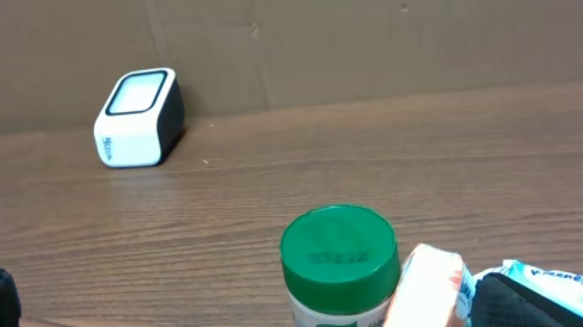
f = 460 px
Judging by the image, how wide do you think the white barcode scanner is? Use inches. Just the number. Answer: 4.3
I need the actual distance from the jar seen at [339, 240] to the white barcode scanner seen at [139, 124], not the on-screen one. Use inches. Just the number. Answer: 14.2
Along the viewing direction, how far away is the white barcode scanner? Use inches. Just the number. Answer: 21.8
